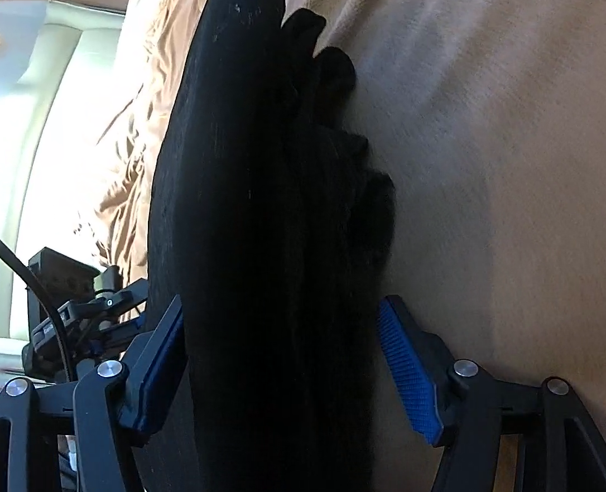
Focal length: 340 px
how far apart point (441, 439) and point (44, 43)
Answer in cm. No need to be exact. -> 187
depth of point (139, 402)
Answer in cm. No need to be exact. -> 7
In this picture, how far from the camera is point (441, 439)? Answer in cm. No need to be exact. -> 6
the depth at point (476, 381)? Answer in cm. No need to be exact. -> 7
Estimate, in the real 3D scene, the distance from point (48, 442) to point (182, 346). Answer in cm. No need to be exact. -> 5
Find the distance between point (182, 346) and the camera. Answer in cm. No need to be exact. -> 10
